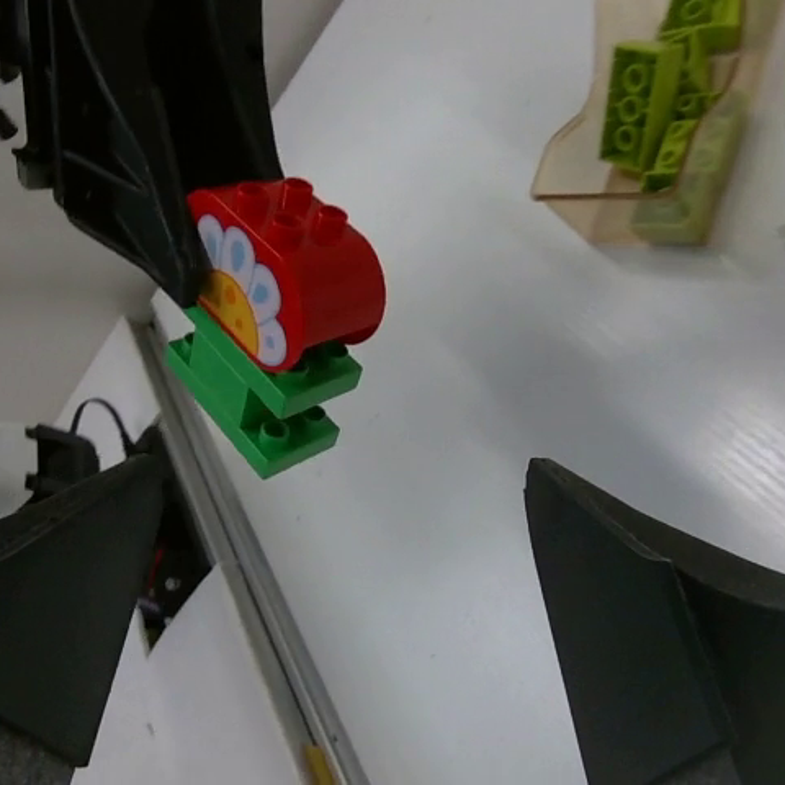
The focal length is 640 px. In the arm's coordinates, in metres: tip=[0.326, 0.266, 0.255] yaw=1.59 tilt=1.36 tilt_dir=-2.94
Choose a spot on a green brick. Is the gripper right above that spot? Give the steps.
Green brick: at (648, 66)
Going straight down, the gripper lands at: (670, 576)
Gap right in the image ≈ 0.056 m (measured in the arm's xy plane; from this camera angle, the point appears left of the landing spot)
Gap up in the image ≈ 0.252 m
Image right, in the arm's axes = (cos(yaw), sin(yaw)) = (cos(1.59), sin(1.59)) = (-0.019, 1.000)
Image up, in the arm's axes = (-sin(yaw), cos(yaw)) = (-1.000, -0.019)
Move = gap right × image right + gap up × image up = 0.056 × (-0.019, 1.000) + 0.252 × (-1.000, -0.019) = (-0.253, 0.051) m
New position = tip + move = (0.326, 0.266) + (-0.253, 0.051) = (0.073, 0.317) m
Distance to move = √((-0.253)² + 0.051²) = 0.258 m
Lined up (within 0.02 m)? 0.258 ≥ 0.02, so no
